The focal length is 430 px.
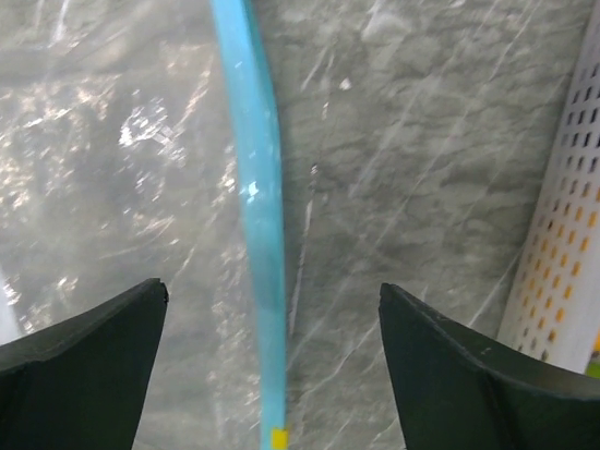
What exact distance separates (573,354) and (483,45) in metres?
0.160

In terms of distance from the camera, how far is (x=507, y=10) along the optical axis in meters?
0.225

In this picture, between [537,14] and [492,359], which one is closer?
[492,359]

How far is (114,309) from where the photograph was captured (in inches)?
4.25

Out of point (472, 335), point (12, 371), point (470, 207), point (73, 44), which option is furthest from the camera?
point (470, 207)

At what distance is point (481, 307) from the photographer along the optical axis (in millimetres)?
263

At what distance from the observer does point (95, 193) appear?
0.237 meters

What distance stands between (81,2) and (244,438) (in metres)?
0.273

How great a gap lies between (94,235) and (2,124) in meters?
0.075

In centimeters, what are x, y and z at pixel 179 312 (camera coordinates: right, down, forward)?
(-7.3, 5.3, 25.5)

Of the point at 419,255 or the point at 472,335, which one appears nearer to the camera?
the point at 472,335

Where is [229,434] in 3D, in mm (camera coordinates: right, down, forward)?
(-47, 140, 277)

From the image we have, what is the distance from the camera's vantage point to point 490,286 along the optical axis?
260 mm

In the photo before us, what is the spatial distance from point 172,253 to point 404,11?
0.594 ft

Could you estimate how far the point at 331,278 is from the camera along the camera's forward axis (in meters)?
0.254

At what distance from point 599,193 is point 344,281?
5.28 inches

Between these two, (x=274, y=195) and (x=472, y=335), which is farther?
(x=274, y=195)

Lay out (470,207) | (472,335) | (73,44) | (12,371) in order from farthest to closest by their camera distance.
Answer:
1. (470,207)
2. (73,44)
3. (472,335)
4. (12,371)

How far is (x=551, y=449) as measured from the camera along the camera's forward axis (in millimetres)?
55

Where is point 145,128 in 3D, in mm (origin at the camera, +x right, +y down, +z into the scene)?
(-84, -52, 230)

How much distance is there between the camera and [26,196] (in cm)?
23.5

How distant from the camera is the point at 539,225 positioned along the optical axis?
23.0 centimetres

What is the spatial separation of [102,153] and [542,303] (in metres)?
0.237
